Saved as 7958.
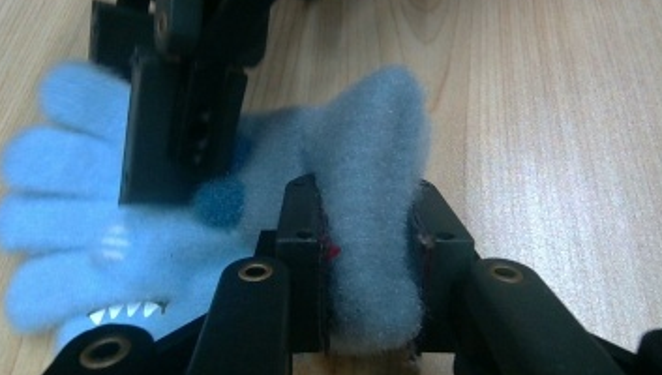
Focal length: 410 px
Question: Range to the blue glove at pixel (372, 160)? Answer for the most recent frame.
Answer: That's 8.2 cm.

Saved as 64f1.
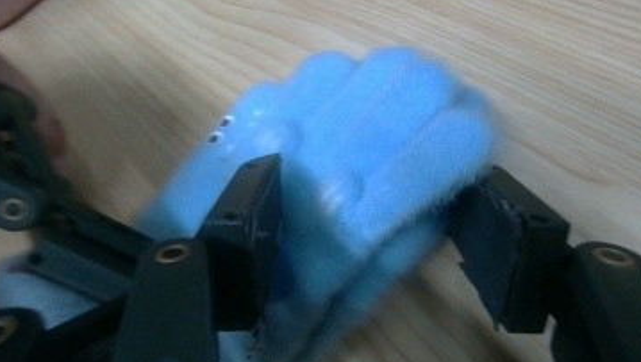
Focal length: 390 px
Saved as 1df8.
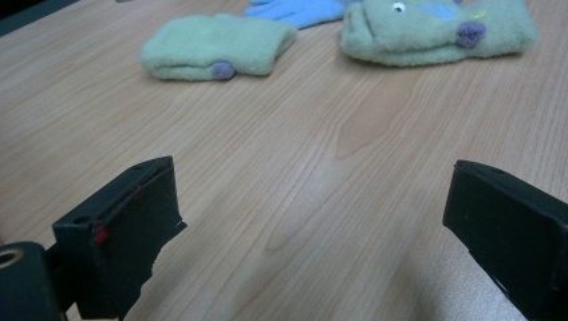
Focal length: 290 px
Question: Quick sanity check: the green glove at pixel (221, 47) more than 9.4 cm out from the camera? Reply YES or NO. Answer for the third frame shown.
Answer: YES

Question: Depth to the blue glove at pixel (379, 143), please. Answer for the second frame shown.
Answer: Estimated at 8.5 cm.

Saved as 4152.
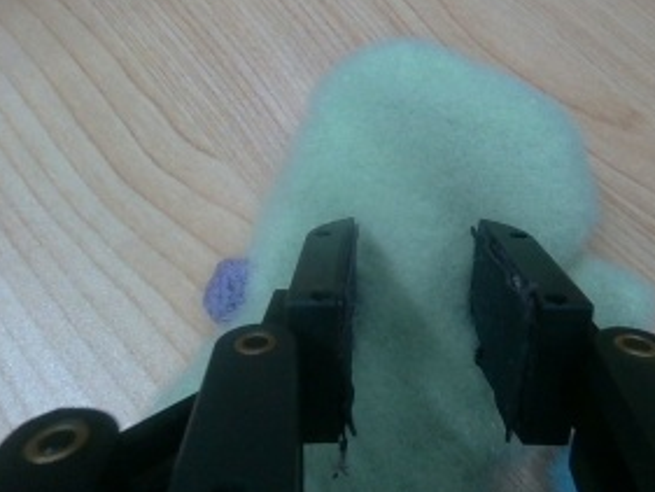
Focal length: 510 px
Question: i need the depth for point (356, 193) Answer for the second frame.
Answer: Looks like 8.2 cm.

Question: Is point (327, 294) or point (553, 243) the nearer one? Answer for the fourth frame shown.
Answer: Point (327, 294) is closer to the camera.

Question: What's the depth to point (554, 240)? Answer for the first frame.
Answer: Estimated at 10.8 cm.

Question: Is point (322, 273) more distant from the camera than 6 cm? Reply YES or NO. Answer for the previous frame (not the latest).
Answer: YES

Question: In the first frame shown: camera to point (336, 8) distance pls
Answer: About 15.9 cm.

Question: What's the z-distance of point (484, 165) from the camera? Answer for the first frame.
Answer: Estimated at 12.1 cm.

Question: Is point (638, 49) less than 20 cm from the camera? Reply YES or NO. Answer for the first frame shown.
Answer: YES

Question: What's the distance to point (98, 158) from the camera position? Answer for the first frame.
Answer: Roughly 10.2 cm.

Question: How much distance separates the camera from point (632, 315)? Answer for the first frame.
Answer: That's 9.8 cm.

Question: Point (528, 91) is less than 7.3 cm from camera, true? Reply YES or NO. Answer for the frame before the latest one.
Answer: NO

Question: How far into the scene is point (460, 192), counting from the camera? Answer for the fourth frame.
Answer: The camera is 9.3 cm from point (460, 192).

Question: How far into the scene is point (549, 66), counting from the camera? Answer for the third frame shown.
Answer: That's 17.0 cm.

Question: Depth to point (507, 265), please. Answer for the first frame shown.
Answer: Approximately 7.3 cm.

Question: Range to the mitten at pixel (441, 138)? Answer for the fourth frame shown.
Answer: 9.7 cm.

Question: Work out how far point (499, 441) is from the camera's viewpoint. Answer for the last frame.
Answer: About 8.1 cm.

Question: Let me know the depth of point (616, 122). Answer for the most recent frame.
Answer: The camera is 13.4 cm from point (616, 122).

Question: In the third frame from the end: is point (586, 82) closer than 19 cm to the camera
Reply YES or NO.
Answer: YES

